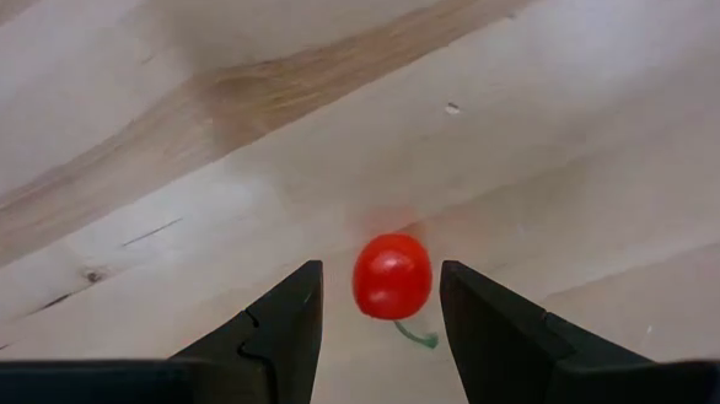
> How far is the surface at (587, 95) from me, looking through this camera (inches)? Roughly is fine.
The depth is 4 in.
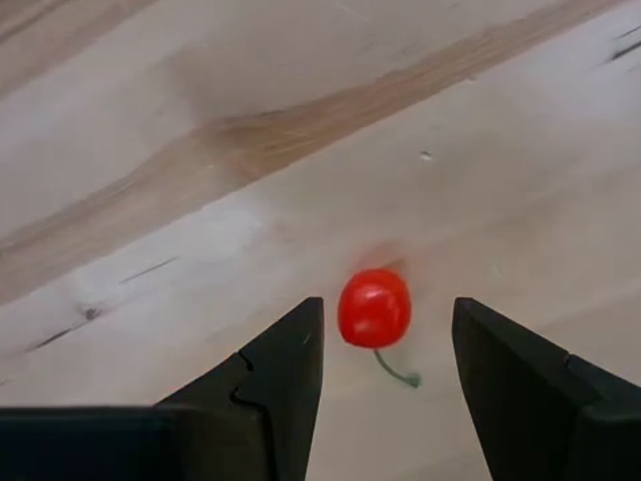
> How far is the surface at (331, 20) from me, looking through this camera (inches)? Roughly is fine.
The depth is 5 in.
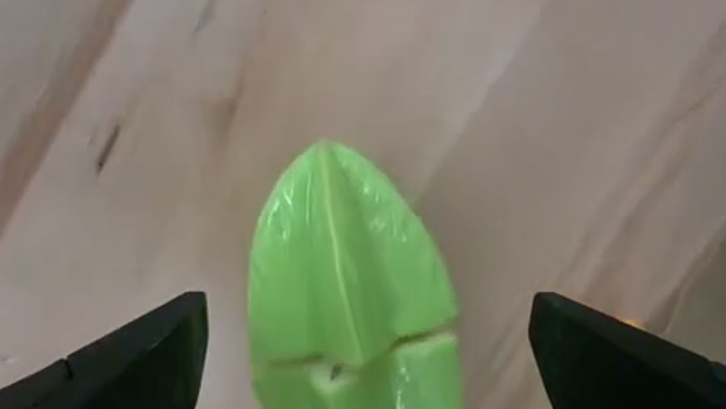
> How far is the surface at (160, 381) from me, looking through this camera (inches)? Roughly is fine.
The depth is 3 in.
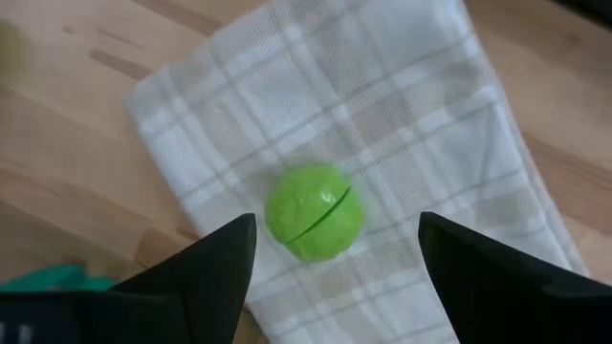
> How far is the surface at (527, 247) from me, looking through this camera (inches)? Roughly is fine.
The depth is 7 in.
